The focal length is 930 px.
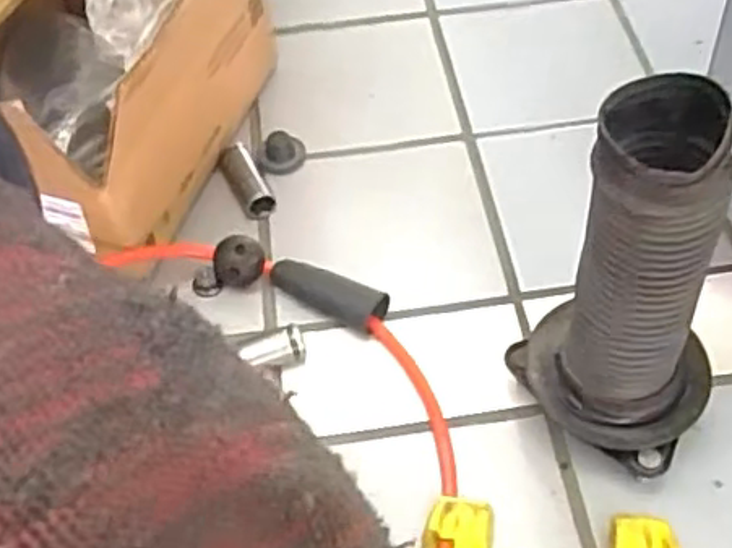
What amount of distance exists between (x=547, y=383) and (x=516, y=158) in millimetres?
342

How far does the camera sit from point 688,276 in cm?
56.6

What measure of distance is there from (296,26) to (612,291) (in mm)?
589

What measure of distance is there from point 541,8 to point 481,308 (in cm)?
43.6

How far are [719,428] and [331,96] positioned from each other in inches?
20.13

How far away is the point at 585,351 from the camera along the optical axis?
25.32 inches

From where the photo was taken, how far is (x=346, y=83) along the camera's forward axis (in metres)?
0.990

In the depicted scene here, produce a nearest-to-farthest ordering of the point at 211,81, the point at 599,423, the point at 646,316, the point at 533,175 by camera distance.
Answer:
the point at 646,316 → the point at 599,423 → the point at 211,81 → the point at 533,175

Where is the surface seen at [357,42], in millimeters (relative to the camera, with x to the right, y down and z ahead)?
(-8, -259, 1044)

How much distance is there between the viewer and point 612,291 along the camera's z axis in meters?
0.592

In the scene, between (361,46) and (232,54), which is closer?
(232,54)

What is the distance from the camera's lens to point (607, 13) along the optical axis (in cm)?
106.4

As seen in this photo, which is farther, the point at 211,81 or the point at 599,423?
the point at 211,81

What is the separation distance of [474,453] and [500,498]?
4.1 cm

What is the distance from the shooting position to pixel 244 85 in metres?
0.948

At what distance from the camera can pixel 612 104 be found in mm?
537

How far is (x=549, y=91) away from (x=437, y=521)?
0.625 metres

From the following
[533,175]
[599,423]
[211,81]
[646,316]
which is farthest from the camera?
[533,175]

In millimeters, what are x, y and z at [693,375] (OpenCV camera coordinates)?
(242, 75, 671)

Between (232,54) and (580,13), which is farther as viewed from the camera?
(580,13)

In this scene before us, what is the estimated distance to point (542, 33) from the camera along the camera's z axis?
1.075 m

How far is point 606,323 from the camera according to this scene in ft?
2.025

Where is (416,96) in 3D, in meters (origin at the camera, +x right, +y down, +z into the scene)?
(0.053, -0.184, 0.962)
